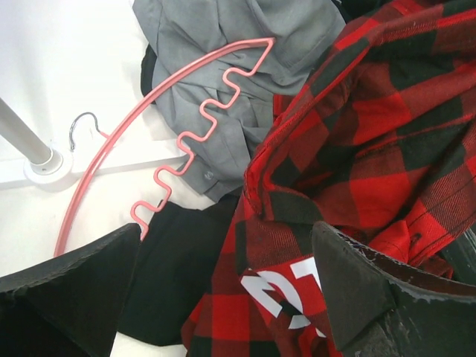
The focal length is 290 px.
the black garment at (179, 252) less than 30 centimetres from the end effector fingertips
a) No
b) Yes
b) Yes
Determine the axial distance between the fingertips and the hook.
a) 14.6 centimetres
b) 25.6 centimetres
c) 8.3 centimetres
b) 25.6 centimetres
How far sideways must you move the gripper to be aligned with the hook?
a) 20.4 centimetres left
b) 20.4 centimetres right
a) 20.4 centimetres left
